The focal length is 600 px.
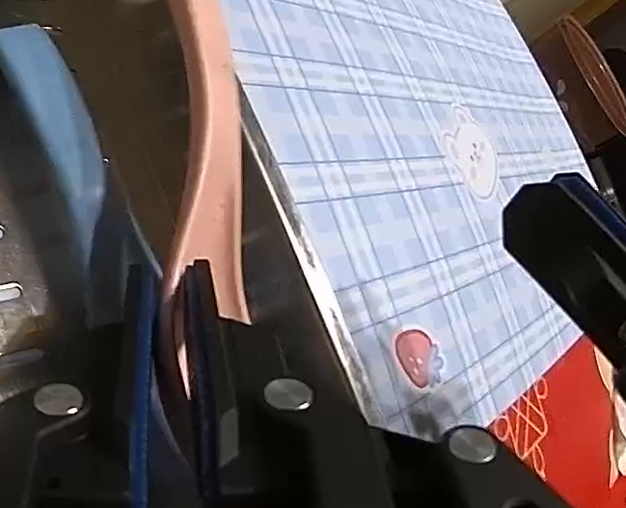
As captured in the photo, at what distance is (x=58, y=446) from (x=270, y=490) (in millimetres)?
29

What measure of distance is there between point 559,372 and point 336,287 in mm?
186

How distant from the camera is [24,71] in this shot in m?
0.139

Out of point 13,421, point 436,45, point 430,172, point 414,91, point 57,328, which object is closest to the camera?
point 13,421

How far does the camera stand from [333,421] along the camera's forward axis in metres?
0.082

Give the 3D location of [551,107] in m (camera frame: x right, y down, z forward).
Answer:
(0.221, -0.119, 0.498)

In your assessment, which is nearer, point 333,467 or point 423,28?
point 333,467

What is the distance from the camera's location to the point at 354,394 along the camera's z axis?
0.467 feet

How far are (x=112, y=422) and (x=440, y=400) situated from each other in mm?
181

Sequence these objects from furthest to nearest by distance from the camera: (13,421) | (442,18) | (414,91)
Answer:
(442,18) > (414,91) > (13,421)

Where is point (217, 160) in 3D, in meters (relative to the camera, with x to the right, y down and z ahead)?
(-0.021, -0.020, 0.126)

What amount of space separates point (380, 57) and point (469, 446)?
26.2 cm

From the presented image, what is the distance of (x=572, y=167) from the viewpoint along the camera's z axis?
475mm

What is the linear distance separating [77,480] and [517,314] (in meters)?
0.276

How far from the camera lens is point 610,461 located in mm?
345

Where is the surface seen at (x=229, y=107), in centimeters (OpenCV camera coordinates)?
(-1.9, -3.3, 13.0)

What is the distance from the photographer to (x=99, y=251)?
14.2cm

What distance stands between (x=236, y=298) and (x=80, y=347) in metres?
0.043

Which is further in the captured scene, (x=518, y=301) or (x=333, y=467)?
(x=518, y=301)

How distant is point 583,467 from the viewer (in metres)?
0.312

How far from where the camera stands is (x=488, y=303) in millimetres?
288

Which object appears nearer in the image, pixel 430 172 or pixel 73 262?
pixel 73 262

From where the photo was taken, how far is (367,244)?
23.6 cm
